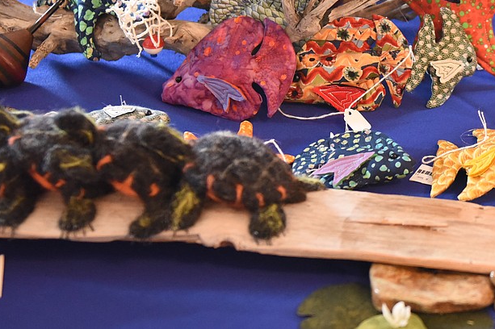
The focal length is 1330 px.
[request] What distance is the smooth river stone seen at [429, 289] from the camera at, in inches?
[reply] I'd say 40.6 inches.
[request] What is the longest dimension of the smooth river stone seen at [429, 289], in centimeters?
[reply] I'd say 9.6 centimeters.
